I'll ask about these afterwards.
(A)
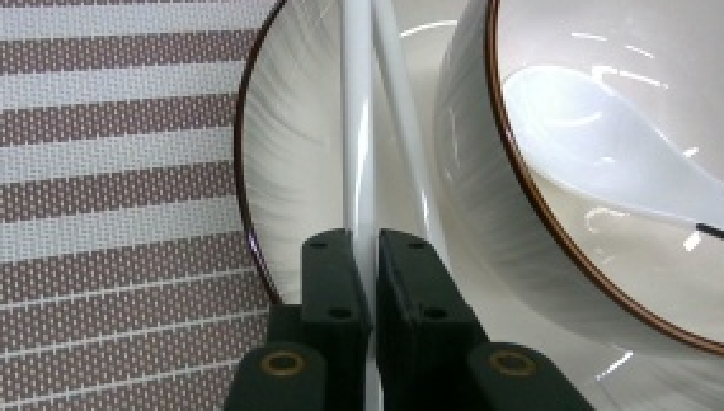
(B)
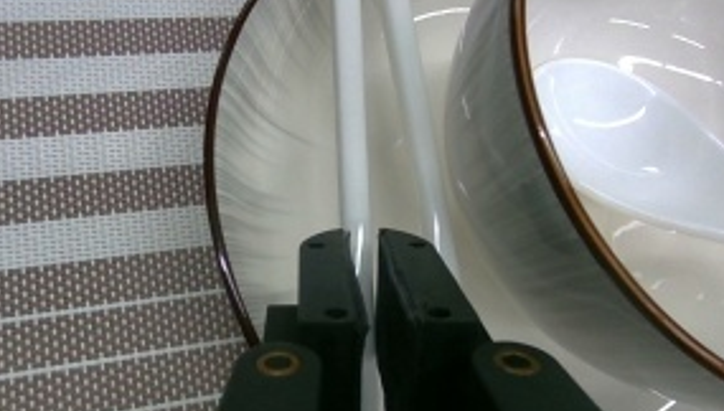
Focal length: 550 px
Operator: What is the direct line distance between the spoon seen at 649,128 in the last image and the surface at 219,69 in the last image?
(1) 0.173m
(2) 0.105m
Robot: (2)
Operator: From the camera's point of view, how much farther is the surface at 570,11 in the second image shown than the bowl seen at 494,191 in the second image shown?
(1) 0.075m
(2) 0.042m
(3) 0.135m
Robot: (2)
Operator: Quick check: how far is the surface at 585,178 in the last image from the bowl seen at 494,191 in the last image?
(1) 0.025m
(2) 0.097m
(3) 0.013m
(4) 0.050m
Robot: (4)
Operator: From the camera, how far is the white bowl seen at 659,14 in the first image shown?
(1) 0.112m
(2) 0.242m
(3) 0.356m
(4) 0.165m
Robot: (4)
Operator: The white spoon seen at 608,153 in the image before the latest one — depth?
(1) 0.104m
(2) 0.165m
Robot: (2)
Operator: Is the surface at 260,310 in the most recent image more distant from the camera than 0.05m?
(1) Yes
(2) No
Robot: (1)
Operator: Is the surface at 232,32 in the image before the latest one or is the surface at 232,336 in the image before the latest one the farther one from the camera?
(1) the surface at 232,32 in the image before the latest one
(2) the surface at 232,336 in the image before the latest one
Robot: (1)
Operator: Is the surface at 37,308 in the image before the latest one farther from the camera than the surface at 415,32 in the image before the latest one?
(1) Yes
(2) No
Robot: (2)
